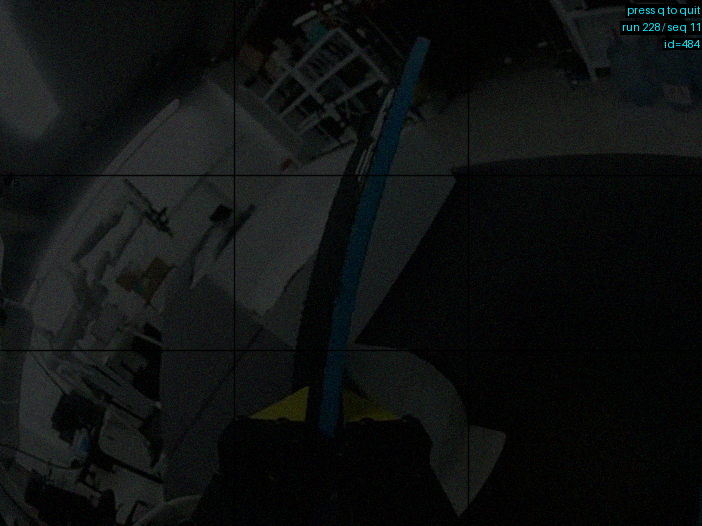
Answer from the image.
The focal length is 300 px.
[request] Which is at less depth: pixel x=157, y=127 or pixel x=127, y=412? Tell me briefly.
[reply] That would be pixel x=127, y=412.
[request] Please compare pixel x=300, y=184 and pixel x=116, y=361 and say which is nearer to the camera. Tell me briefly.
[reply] Closer: pixel x=300, y=184
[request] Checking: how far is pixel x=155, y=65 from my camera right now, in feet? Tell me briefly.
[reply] 10.7 ft, roughly.
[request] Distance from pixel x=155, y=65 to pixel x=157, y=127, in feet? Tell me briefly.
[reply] Close to 3.7 ft.
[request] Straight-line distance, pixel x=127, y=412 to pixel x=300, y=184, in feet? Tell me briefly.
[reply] ~6.7 ft
